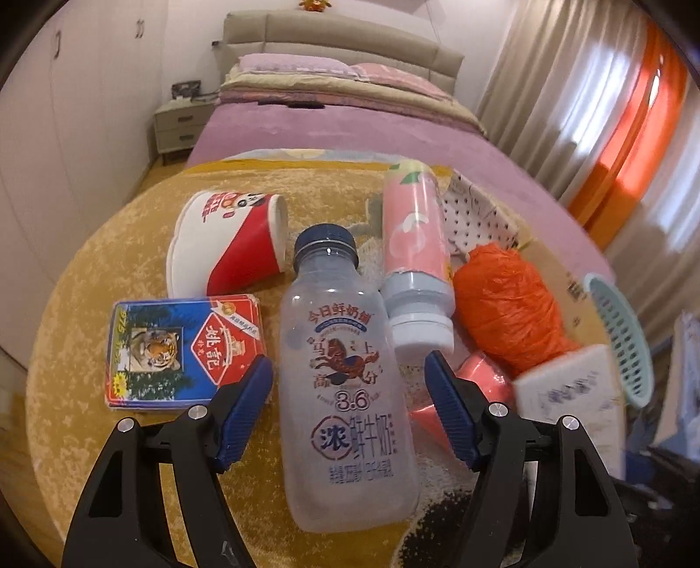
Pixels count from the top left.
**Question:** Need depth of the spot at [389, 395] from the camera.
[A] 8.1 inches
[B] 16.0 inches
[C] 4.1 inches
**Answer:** [C]

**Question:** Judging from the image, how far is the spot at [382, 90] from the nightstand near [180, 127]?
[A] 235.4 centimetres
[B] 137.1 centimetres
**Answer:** [B]

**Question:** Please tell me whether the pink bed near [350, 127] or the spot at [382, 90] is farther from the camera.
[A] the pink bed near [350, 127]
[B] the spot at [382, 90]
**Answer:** [B]

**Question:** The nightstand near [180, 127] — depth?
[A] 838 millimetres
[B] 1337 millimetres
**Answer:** [B]

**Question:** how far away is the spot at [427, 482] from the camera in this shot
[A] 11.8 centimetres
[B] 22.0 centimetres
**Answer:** [A]

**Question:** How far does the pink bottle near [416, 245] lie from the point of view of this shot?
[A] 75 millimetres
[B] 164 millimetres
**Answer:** [B]

